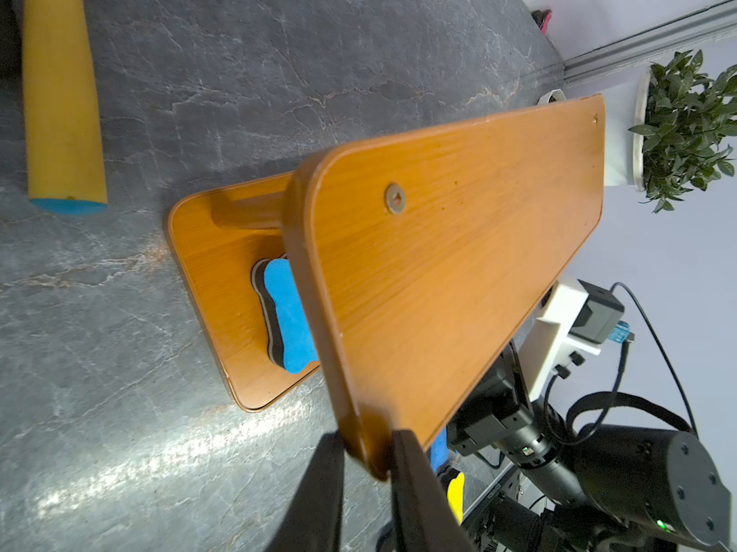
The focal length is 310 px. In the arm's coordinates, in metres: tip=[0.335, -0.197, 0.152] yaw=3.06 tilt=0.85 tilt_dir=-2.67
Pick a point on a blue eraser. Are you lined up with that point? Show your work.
Blue eraser: at (291, 342)
Going straight down, the gripper lands at: (211, 352)
Gap right in the image ~ 0.038 m
Gap up in the image ~ 0.004 m
Image right, in the arm's axes = (cos(yaw), sin(yaw)) = (cos(3.06), sin(3.06)) = (-0.997, 0.082)
Image up, in the arm's axes = (-sin(yaw), cos(yaw)) = (-0.082, -0.997)
Move = gap right * image right + gap up * image up = 0.038 * (-0.997, 0.082) + 0.004 * (-0.082, -0.997) = (-0.038, -0.001) m
Target = tip + move = (0.335, -0.197) + (-0.038, -0.001) = (0.297, -0.198) m
Distance to move = sqrt((-0.038)**2 + (-0.001)**2) = 0.038 m
Lined up (within 0.02 m)? 0.038 >= 0.02, so no
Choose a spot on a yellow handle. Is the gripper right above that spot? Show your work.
Yellow handle: at (64, 142)
Going straight down, the gripper lands at: (211, 352)
Gap right in the image ~ -0.061 m
Gap up in the image ~ 0.099 m
Image right, in the arm's axes = (cos(yaw), sin(yaw)) = (cos(3.06), sin(3.06)) = (-0.997, 0.082)
Image up, in the arm's axes = (-sin(yaw), cos(yaw)) = (-0.082, -0.997)
Move = gap right * image right + gap up * image up = -0.061 * (-0.997, 0.082) + 0.099 * (-0.082, -0.997) = (0.053, -0.104) m
Target = tip + move = (0.335, -0.197) + (0.053, -0.104) = (0.388, -0.301) m
Distance to move = sqrt(0.053**2 + (-0.104)**2) = 0.117 m
Lined up (within 0.02 m)? 0.117 >= 0.02, so no
